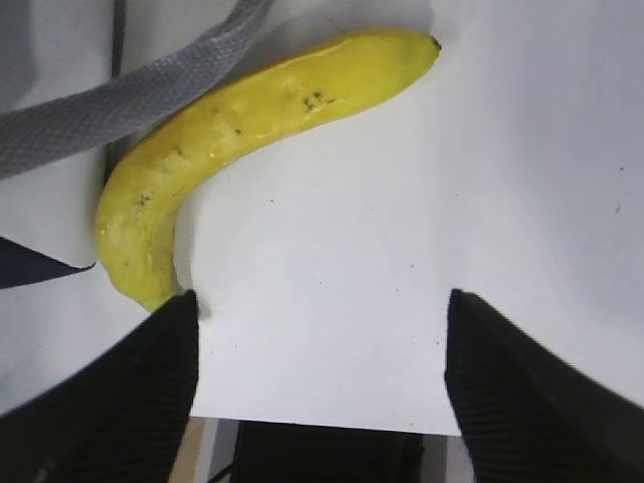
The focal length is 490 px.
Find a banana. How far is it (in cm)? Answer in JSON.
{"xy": [338, 79], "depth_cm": 21.1}
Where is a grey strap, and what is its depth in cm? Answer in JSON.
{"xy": [43, 133], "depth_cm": 15.5}
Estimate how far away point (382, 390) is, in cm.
29.8
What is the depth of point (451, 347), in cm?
11.6
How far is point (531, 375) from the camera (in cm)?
8.2
